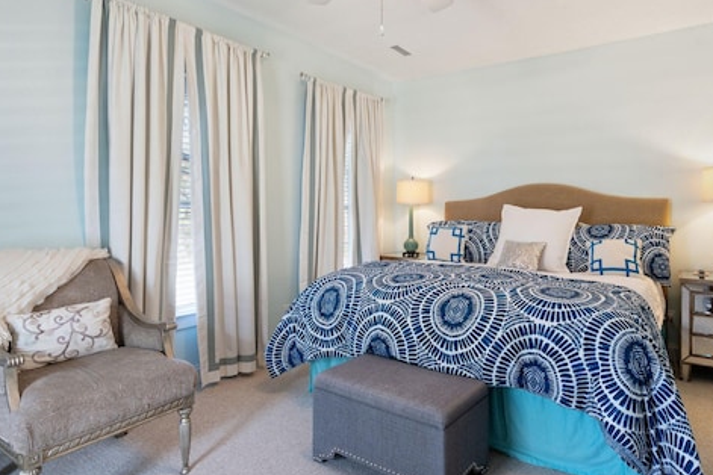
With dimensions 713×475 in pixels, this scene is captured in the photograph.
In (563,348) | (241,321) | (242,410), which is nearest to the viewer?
(563,348)

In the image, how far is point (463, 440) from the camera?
1.91 meters

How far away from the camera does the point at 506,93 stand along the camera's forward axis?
4.32m

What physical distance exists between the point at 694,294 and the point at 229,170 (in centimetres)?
342

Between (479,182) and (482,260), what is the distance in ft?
3.28

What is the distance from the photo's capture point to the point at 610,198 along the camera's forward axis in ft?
12.3

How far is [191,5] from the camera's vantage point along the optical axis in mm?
3125

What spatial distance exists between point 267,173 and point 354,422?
2.30 meters

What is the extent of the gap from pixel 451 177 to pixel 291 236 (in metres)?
1.86

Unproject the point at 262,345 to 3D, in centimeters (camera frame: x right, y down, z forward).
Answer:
(-71, 83, 366)

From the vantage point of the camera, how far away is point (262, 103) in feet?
11.7

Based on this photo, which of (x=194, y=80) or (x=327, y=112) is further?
(x=327, y=112)

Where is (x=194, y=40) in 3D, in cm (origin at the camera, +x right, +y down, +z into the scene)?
(-108, -134, 308)

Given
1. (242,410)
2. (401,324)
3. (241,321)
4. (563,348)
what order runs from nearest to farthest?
1. (563,348)
2. (401,324)
3. (242,410)
4. (241,321)

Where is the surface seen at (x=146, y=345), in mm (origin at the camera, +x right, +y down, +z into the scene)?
(-1050, 539, 2427)

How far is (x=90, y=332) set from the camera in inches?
90.5

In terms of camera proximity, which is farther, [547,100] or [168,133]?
[547,100]

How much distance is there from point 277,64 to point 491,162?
2.25 metres

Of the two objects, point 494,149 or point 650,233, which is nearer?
point 650,233

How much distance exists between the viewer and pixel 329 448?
7.21 feet

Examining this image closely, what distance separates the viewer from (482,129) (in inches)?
177

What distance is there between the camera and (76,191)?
2662mm

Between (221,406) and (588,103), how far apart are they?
379cm
